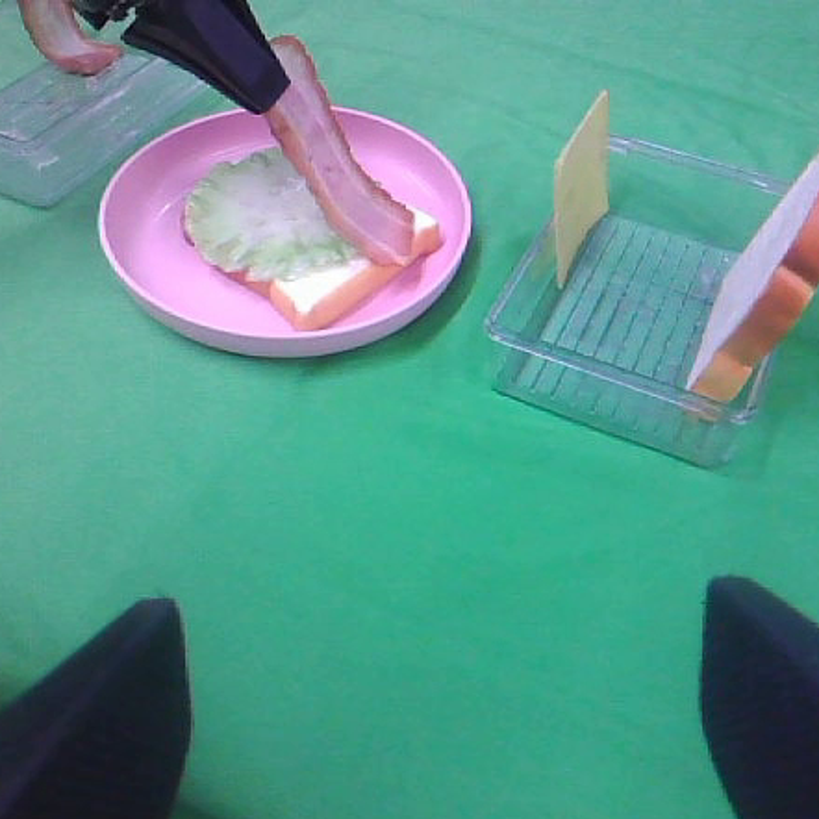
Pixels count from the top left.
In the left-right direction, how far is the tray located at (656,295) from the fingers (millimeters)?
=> Right 137 millimeters.
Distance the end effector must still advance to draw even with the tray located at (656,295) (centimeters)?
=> 41.6 centimeters.
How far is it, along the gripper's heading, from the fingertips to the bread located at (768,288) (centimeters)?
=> 29.3 centimeters.
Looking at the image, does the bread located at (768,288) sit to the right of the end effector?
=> Yes.
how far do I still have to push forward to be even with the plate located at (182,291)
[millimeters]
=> 396 millimeters.
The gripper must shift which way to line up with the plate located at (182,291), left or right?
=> Left.
